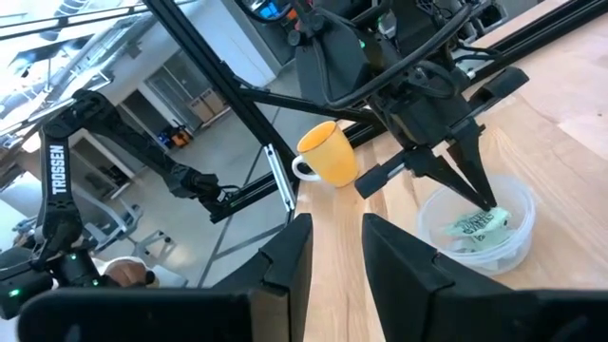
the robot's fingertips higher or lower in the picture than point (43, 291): Higher.
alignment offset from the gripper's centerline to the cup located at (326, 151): Right: 24 mm, down: 94 mm.
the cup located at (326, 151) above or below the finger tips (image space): Above.
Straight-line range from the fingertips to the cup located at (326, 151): 419 mm.
